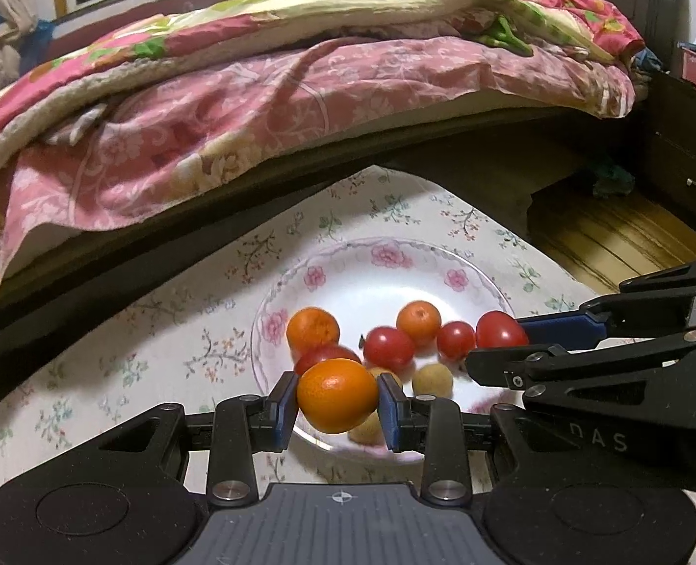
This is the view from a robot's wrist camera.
### How far from the camera would you say the point at (210, 182) is? No need to be exact.
approx. 27 cm

### Give me the depth of the point at (313, 149). No need to be exact.
approx. 35 cm

### Please estimate how far the point at (260, 159) lies from the point at (264, 458). No need to be exact.
approx. 24 cm

